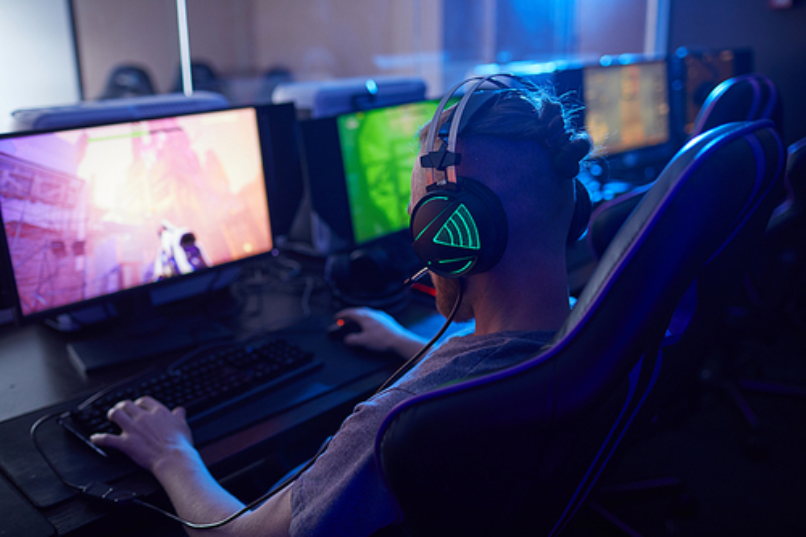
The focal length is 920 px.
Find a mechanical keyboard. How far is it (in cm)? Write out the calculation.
Position in the image: (202, 381)
Opposite edges: (60, 420), (311, 355)
Span in pixels = √((311 - 60)² + (420 - 355)²) = 259 px
Physical span ≈ 36.0 cm
Distance from the camera = focal length × physical span / span in pixels = 920 × 36.0 / 259 = 127.9 cm
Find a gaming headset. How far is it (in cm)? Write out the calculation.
Position in the image: (466, 202)
Opposite edges: (465, 81), (469, 274)
Span in pixels = √((469 - 465)² + (274 - 81)²) = 193 px
Physical span ≈ 20.5 cm
Distance from the camera = focal length × physical span / span in pixels = 920 × 20.5 / 193 = 97.7 cm
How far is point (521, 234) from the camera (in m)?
0.991
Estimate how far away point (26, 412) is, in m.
1.248
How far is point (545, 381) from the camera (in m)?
0.762
